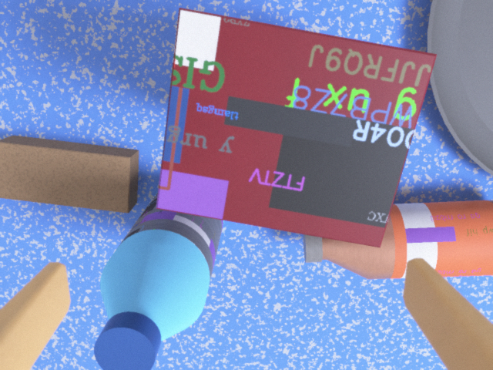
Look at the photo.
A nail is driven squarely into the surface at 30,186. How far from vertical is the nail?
0 degrees
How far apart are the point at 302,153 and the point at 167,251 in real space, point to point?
119 mm
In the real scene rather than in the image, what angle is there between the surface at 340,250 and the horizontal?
29 degrees
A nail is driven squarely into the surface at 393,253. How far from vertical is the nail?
7 degrees
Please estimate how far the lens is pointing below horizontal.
72 degrees
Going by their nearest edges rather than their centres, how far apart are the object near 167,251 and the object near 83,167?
13 mm
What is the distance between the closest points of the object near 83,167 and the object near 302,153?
66 mm
